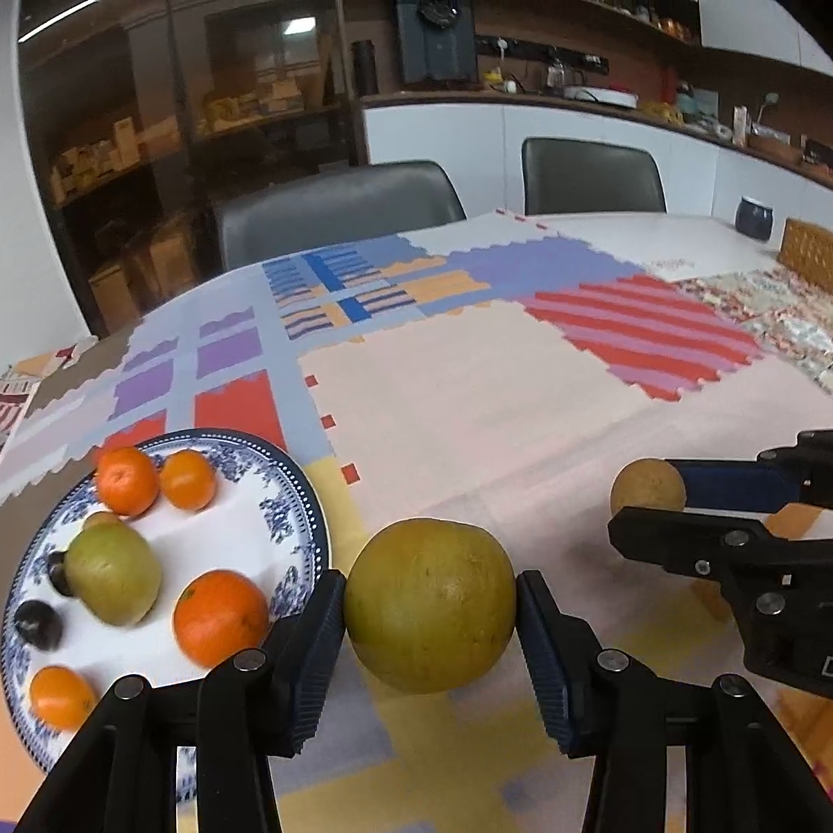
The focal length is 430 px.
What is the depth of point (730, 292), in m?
0.384
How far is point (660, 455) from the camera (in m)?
0.214
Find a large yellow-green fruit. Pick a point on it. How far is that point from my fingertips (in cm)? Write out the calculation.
Where the fingertips would meet: pixel (429, 583), depth ≈ 13.1 cm
Large yellow-green fruit: pixel (428, 605), depth ≈ 9.9 cm
Forward = object depth − fingertip depth = 9.9 − 13.1 = -3.2 cm
Right of the fingertips ≈ 0.0 cm
Down from the fingertips ≈ -0.3 cm
Straight-line distance = √(forward² + right² + down²) = √((-3.2)² + 0.0² + (-0.3)²) = 3.2 cm
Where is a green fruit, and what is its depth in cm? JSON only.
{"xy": [113, 571], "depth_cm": 14.0}
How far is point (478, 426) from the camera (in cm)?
24.0
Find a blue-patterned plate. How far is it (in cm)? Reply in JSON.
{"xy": [263, 527], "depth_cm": 19.1}
